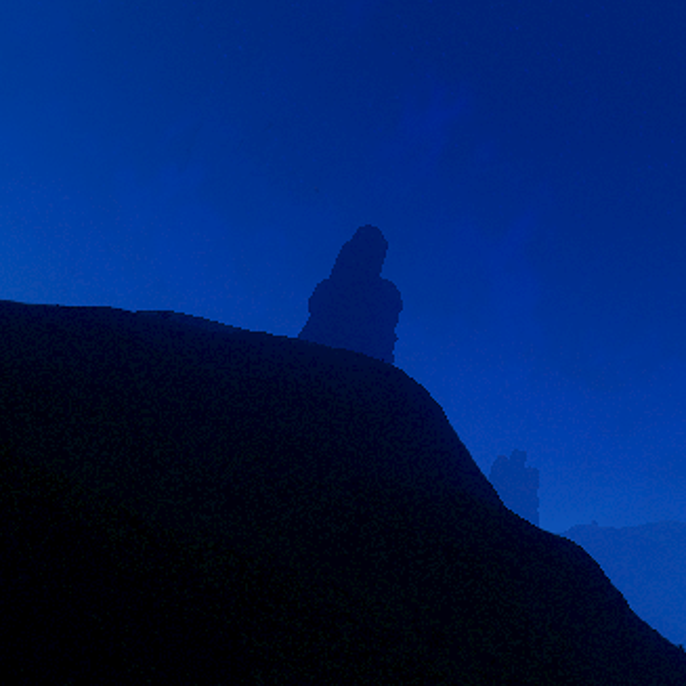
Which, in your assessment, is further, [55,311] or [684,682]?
[55,311]

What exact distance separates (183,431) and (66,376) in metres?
5.11

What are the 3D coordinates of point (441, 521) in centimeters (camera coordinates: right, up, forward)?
(412, -746, 2688)

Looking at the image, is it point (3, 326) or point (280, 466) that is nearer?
point (280, 466)

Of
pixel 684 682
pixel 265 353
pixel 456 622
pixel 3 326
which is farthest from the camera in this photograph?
pixel 265 353

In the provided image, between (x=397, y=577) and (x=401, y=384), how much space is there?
2563cm

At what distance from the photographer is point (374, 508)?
26804 mm

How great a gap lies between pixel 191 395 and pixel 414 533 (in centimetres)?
1344

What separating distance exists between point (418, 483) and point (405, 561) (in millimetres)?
12411

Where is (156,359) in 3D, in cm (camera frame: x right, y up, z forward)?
(-918, -111, 3610)

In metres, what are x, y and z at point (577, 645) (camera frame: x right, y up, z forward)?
(9.42, -12.22, 24.88)

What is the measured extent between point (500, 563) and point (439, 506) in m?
4.15

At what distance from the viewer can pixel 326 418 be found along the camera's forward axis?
123 feet

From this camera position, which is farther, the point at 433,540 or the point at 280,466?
the point at 280,466

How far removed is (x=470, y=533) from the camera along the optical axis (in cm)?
2627

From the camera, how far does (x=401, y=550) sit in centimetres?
2345

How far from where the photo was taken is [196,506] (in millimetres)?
22493

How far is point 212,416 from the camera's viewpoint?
3111cm

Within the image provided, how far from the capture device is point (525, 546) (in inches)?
1099

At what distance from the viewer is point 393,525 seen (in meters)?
25.3

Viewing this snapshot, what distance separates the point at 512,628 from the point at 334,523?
24.0 ft

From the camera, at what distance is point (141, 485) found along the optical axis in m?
22.4

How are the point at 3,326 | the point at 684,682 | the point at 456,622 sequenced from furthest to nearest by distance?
the point at 3,326 > the point at 684,682 > the point at 456,622
